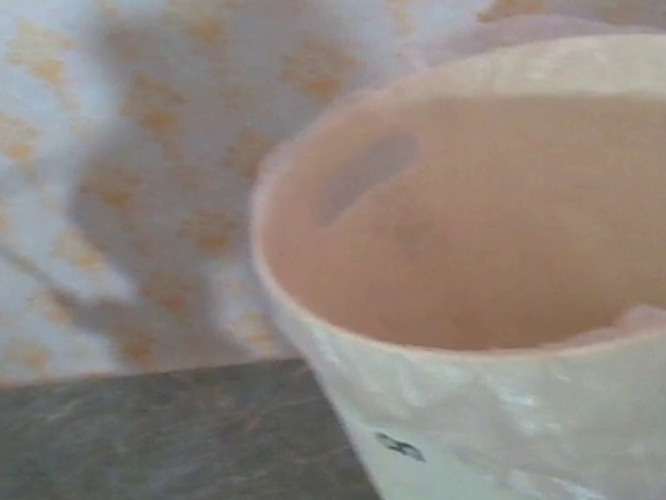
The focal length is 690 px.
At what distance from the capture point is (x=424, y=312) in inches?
19.40

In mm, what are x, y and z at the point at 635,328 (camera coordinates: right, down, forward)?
(94, 25, 213)

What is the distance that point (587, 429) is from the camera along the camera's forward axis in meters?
0.213

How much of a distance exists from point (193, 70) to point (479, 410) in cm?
40.5

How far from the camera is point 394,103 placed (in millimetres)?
424

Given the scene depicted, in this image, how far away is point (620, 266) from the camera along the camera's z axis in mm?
466

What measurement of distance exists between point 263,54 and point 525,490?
39.0 cm

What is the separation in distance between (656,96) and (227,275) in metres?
0.409

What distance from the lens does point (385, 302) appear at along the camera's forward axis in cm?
46.3

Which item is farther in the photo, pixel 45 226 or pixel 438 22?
pixel 45 226

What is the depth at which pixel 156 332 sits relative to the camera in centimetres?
72.9

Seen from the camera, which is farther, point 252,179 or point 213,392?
point 213,392

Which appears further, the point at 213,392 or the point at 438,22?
the point at 213,392

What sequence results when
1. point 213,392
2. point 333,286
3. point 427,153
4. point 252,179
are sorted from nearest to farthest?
point 333,286 → point 427,153 → point 252,179 → point 213,392

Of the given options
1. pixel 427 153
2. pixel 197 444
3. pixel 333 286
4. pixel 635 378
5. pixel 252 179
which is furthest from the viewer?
pixel 197 444

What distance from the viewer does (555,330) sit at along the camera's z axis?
51.6 centimetres

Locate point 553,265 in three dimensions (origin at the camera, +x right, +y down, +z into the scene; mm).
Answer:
(156, 11, 489)

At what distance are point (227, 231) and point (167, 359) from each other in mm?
197

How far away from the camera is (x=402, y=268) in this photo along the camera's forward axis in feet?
1.540

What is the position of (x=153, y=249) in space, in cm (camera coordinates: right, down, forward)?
(-17.1, 0.0, 66.3)

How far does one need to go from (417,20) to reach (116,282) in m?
0.393

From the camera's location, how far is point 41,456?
69.2 centimetres

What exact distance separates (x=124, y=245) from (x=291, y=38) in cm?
26.9
